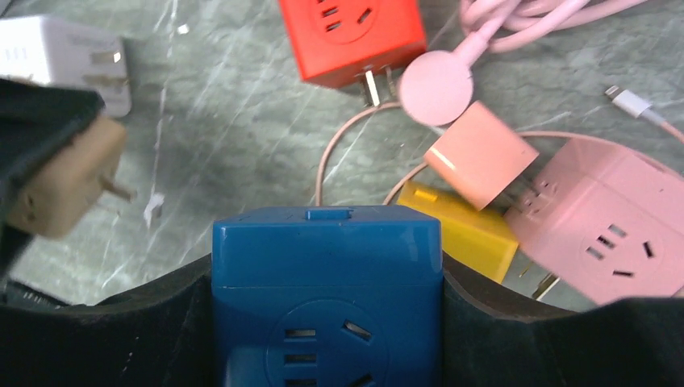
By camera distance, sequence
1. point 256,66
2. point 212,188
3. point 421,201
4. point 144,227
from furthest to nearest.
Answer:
point 144,227, point 212,188, point 256,66, point 421,201

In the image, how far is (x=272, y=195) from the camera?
0.24 m

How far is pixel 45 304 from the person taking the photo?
32.3 centimetres

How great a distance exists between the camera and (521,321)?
0.05 m

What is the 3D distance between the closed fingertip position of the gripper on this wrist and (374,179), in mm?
84

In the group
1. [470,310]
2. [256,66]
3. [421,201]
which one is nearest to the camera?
[470,310]

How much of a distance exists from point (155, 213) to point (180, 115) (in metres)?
0.08

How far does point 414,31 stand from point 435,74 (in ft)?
0.10

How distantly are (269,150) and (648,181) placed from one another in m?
0.20

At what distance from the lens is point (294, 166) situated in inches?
9.33

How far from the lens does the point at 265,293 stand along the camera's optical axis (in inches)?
3.34

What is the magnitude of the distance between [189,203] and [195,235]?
0.03 metres

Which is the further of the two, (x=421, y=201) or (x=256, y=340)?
(x=421, y=201)

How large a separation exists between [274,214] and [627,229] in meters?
0.14

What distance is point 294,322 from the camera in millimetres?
85

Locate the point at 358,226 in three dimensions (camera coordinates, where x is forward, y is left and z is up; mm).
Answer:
(85, -2, -8)

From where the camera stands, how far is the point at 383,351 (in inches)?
3.36

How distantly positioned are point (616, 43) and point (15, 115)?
0.962ft

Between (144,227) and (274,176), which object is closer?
(274,176)

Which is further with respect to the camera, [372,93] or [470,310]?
[372,93]

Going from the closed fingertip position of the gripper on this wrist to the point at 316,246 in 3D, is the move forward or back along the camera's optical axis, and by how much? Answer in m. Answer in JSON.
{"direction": "back", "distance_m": 0.065}

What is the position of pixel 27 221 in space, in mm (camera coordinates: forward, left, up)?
(178, 165, -15)

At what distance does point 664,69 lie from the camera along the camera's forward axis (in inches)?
7.01

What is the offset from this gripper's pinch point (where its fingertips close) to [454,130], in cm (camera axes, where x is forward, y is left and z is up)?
(3.2, -6.1, 5.1)

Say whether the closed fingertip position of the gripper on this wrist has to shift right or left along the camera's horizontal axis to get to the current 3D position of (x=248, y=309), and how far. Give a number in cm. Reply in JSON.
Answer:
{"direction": "left", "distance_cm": 1.9}

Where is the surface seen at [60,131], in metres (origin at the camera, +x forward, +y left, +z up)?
(0.164, 0.136, 0.028)

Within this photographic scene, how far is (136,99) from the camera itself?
0.26 m
